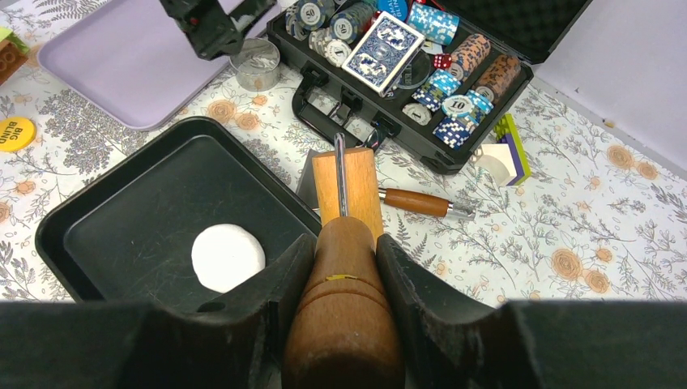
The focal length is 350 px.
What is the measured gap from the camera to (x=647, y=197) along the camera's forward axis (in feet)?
1.587

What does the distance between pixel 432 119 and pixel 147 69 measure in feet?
1.340

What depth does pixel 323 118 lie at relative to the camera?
464 millimetres

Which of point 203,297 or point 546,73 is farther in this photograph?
point 546,73

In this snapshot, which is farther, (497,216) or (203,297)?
(497,216)

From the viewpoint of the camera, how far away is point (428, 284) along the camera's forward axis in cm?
9.0

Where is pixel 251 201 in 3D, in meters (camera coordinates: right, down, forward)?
(-0.118, 0.004, 0.435)

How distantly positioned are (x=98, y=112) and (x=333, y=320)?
1.746 ft

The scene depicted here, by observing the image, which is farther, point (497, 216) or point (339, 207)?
point (497, 216)

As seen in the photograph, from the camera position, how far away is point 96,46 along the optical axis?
50.8 cm

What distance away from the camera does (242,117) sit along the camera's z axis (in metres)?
0.485

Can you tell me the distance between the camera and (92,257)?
39.5 cm

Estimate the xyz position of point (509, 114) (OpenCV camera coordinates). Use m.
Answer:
(0.226, -0.117, 0.485)

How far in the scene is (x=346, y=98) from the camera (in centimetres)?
45.5

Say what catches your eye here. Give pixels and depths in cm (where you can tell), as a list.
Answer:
- black tray (122, 220): 41.4 cm
- wooden roller (352, 182)
- wood-handled scraper (416, 202): 43.0 cm
- steel ring cutter (254, 64)

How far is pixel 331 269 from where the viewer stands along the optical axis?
0.352ft

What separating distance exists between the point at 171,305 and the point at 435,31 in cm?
48.1

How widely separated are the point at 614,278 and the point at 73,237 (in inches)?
25.78
